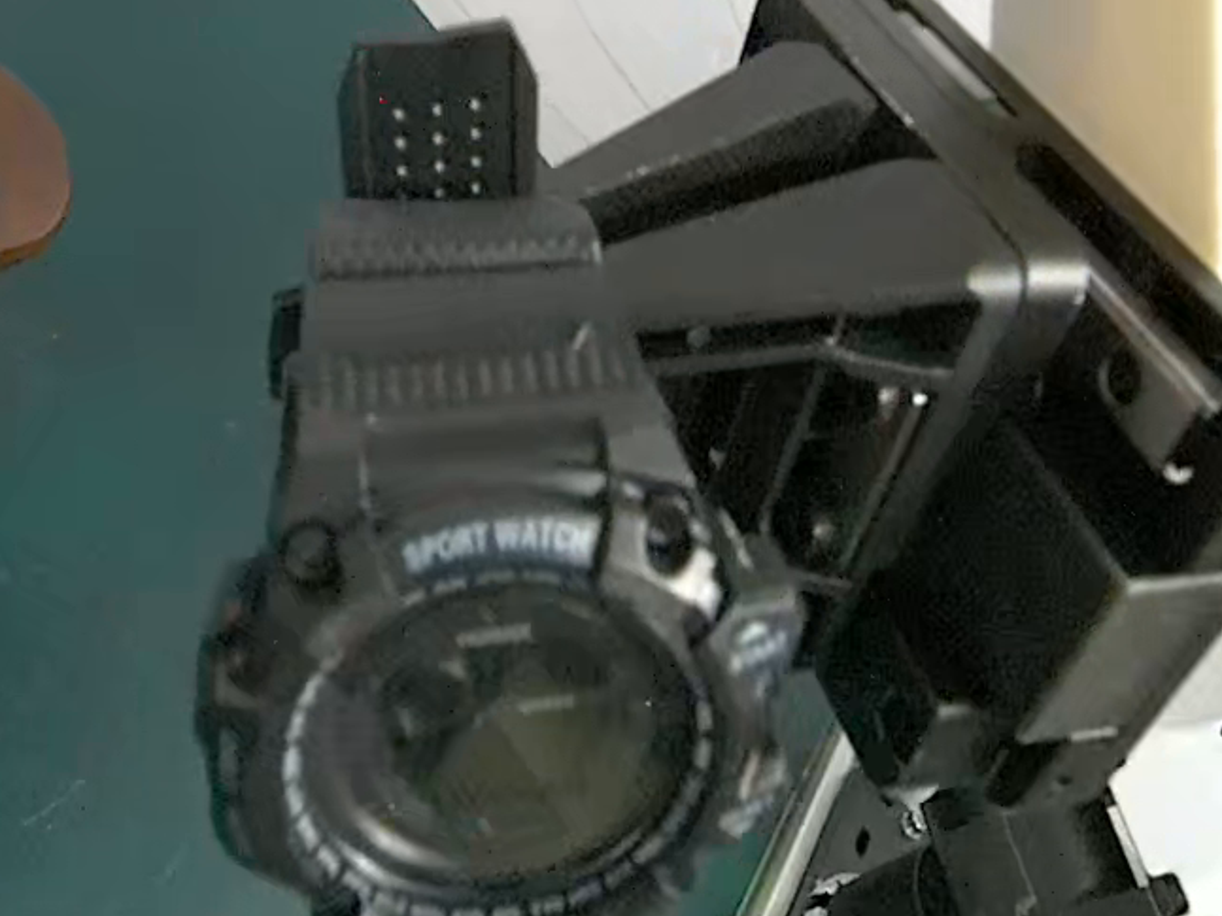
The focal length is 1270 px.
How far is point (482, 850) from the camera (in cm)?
11.1
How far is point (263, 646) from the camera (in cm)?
9.9
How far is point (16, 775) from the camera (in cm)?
36.5
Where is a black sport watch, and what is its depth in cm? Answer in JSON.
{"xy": [505, 639], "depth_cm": 10.3}
